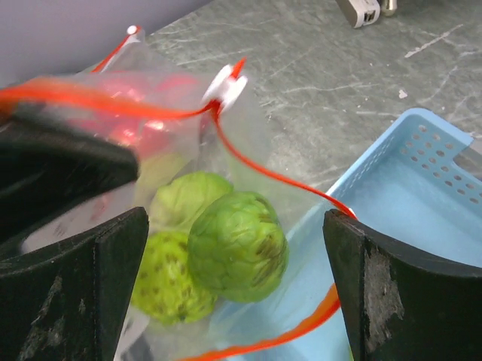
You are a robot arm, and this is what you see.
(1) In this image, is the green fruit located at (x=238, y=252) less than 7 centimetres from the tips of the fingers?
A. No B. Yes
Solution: B
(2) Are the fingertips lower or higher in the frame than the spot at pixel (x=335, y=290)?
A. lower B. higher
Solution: B
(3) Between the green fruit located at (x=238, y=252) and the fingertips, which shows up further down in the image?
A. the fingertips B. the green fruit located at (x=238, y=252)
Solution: B
